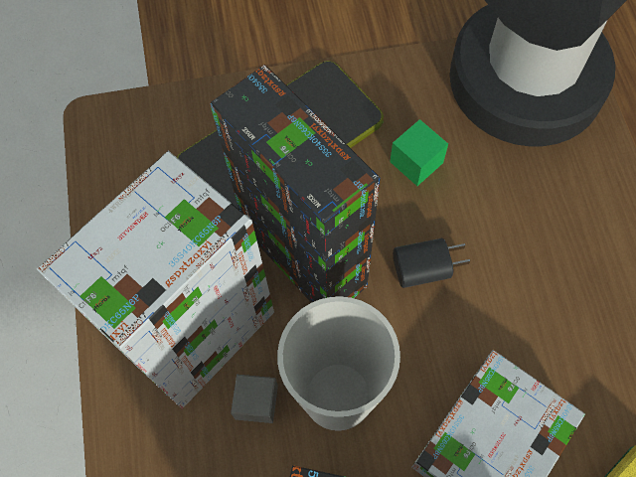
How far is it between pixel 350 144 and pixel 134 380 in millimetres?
240

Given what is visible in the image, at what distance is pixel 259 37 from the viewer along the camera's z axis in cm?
64.5

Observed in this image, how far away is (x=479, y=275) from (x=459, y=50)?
0.599 ft

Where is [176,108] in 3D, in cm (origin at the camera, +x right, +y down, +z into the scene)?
(-11.5, -10.6, 61.6)

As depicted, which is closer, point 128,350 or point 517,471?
point 128,350

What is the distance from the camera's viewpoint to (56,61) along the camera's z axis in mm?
1543

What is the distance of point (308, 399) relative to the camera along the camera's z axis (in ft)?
1.694

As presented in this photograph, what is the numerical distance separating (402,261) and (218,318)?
0.149 meters

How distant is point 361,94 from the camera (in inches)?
23.97

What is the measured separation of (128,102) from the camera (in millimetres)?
619

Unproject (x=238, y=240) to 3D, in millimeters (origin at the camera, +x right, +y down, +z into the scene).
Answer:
(-42, 1, 402)

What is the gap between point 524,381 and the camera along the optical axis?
0.492 m

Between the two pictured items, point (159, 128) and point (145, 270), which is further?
point (159, 128)

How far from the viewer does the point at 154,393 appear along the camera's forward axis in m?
0.525

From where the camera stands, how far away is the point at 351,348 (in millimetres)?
492

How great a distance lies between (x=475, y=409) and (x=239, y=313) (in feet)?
0.544

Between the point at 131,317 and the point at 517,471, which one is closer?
the point at 131,317
